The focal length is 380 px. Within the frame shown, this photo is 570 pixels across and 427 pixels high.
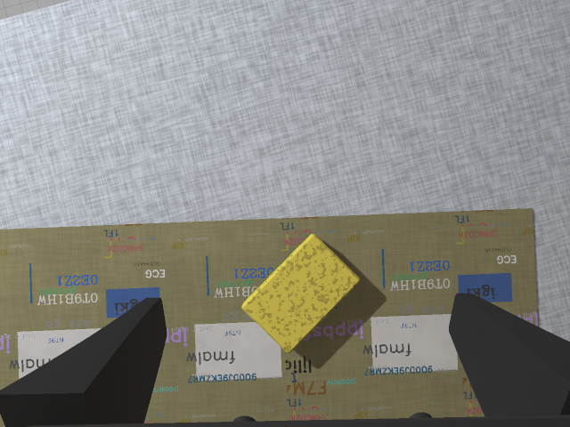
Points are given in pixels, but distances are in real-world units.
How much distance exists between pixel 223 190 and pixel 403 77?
0.218 metres

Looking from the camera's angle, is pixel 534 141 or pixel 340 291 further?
pixel 534 141

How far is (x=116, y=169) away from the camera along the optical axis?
386 millimetres

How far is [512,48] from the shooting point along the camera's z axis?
1.277 feet

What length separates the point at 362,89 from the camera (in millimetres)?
388

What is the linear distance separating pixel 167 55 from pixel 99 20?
7.9cm

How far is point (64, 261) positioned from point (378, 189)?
1.070ft

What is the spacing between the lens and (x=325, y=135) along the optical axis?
38.7 centimetres

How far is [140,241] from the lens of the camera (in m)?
0.383

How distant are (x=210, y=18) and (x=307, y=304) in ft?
0.997

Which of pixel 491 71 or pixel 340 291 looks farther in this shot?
pixel 491 71

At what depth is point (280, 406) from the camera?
0.382 metres

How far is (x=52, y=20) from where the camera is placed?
0.387 m

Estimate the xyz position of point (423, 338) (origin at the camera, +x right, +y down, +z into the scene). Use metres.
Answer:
(0.140, 0.126, 0.383)

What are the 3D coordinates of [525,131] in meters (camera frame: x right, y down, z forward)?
(0.246, -0.084, 0.388)

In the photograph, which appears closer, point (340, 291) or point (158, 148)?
point (340, 291)

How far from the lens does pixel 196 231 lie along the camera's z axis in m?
0.383
